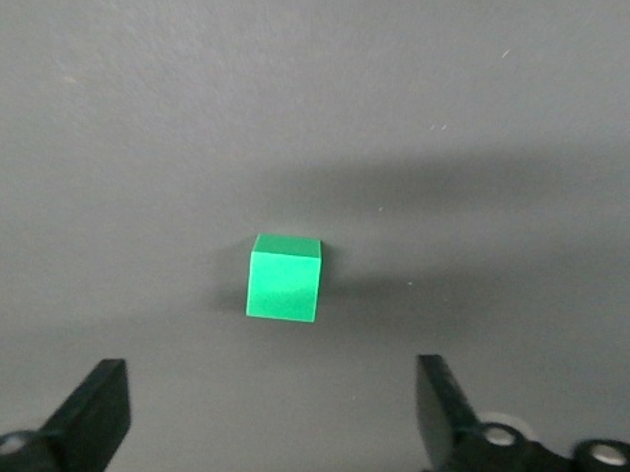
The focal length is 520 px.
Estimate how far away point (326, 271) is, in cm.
29.3
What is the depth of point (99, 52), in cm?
27.0
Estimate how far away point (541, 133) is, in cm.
27.6
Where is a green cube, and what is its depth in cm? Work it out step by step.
Position in the image: (283, 262)
Endpoints: (280, 317), (288, 237)
Size in pixels = √((288 − 280)² + (317 − 237)²) = 80 px
True size ≈ 4.3 cm
Depth = focal length × true size / size in pixels = 520 × 4.3 / 80 = 27.9 cm
